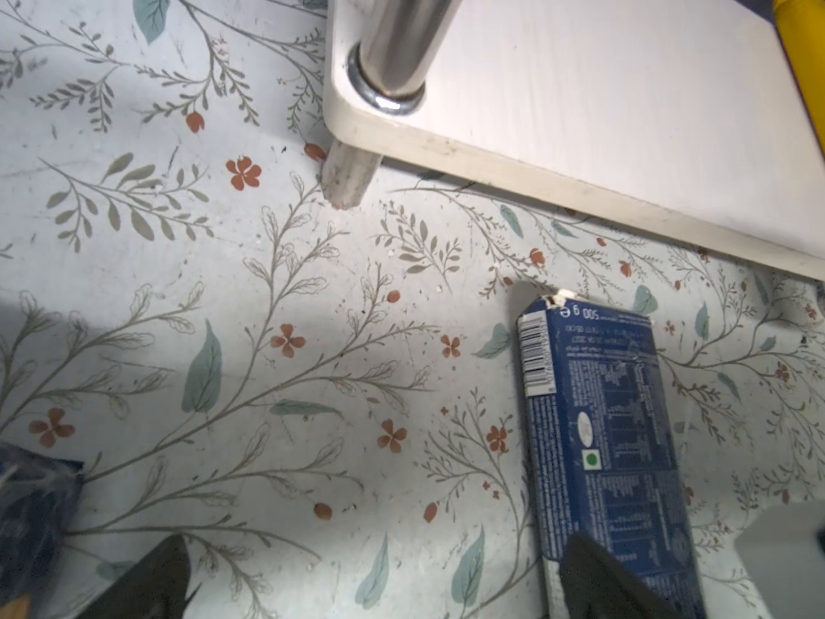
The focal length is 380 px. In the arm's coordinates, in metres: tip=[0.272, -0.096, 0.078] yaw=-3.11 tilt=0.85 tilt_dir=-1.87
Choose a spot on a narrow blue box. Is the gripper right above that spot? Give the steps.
Narrow blue box: at (606, 473)
Spot straight below the gripper: (319, 522)
Offset right in the image ~ 0.123 m
Offset up in the image ~ 0.017 m
Image right, in the arm's axes = (cos(yaw), sin(yaw)) = (cos(-3.11), sin(-3.11)) = (-1.000, -0.032)
Image up, in the arm's axes = (-sin(yaw), cos(yaw)) = (0.032, -1.000)
Move = offset right * image right + offset up * image up = 0.123 * (-1.000, -0.032) + 0.017 * (0.032, -1.000) = (-0.122, -0.021) m
Target = tip + move = (0.272, -0.096) + (-0.122, -0.021) = (0.150, -0.117) m
Distance to move = sqrt((-0.122)**2 + (-0.021)**2) = 0.124 m
Lined up (within 0.02 m)? 0.124 >= 0.02, so no
